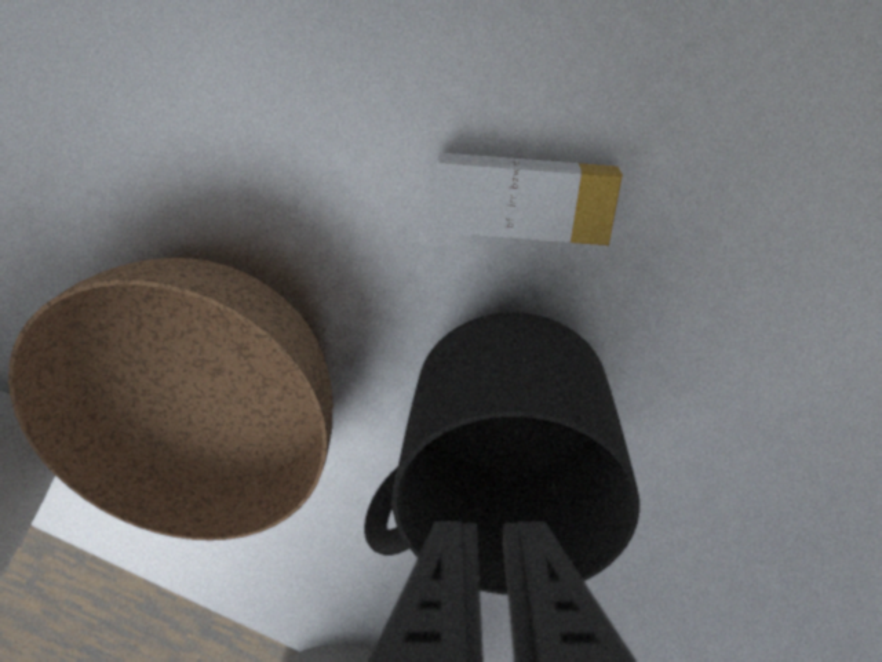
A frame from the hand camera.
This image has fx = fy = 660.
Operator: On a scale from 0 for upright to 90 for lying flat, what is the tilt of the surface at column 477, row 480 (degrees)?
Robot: 2°
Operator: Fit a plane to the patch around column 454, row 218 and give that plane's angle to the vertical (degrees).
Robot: 90°
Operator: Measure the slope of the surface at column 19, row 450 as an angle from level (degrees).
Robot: 79°
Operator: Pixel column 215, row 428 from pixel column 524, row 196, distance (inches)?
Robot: 7 inches
